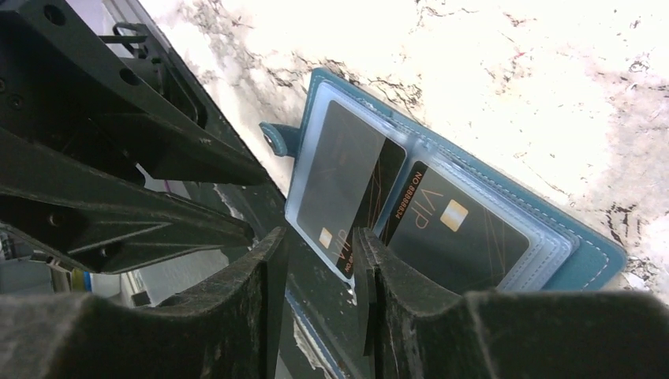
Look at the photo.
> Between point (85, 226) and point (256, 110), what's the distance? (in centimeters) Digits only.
13.7
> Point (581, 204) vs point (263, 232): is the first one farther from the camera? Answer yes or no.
No.
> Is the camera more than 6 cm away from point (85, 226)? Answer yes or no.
Yes.
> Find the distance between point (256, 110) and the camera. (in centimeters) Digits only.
25.5
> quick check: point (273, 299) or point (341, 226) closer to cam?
point (273, 299)
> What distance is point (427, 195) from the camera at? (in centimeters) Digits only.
14.3
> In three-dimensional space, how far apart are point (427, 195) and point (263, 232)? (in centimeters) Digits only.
17.1
